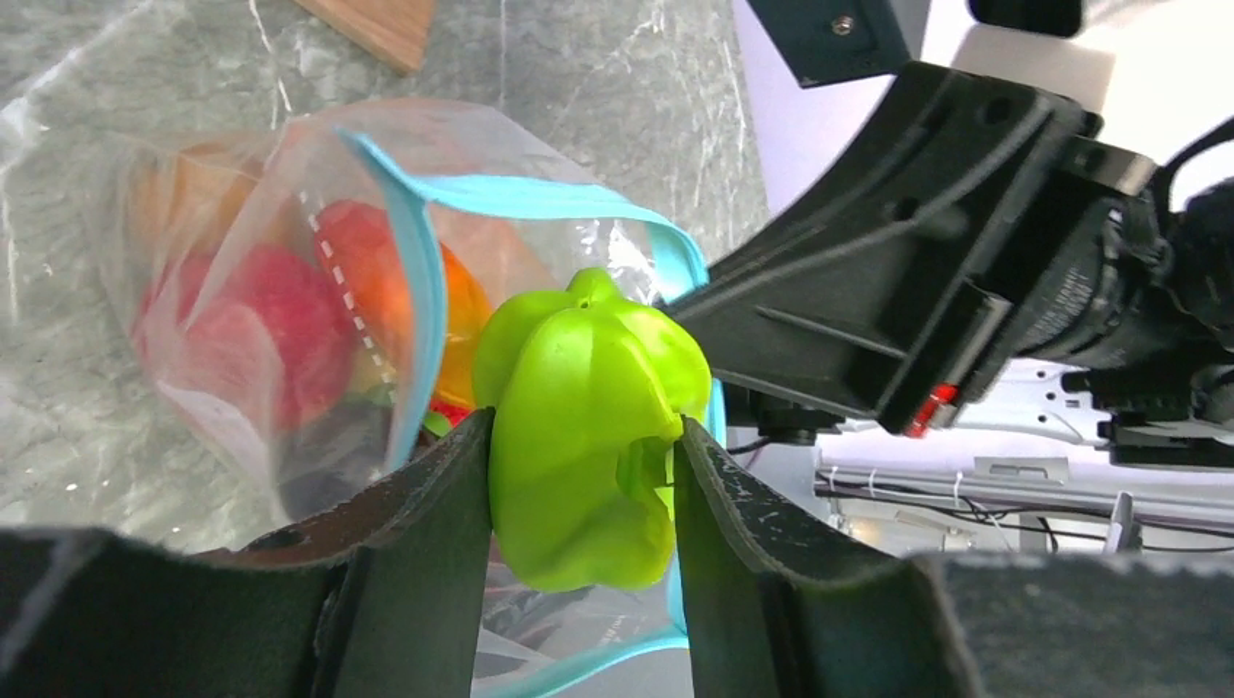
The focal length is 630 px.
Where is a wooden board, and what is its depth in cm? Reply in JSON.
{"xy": [396, 35], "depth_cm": 37.1}
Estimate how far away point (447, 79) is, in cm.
41.6
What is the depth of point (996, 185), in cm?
16.4
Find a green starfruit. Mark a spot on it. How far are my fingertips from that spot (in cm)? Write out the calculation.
Where the fingertips would meet: pixel (589, 426), depth ≈ 14.9 cm
Green starfruit: pixel (588, 371), depth ≈ 13.2 cm
Forward = object depth - fingertip depth = 13.2 - 14.9 = -1.7 cm
Right of the fingertips ≈ 0.0 cm
Down from the fingertips ≈ -1.4 cm
Distance = sqrt(forward^2 + right^2 + down^2) = sqrt((-1.7)^2 + 0.0^2 + (-1.4)^2) = 2.2 cm
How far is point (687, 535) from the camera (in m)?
0.119
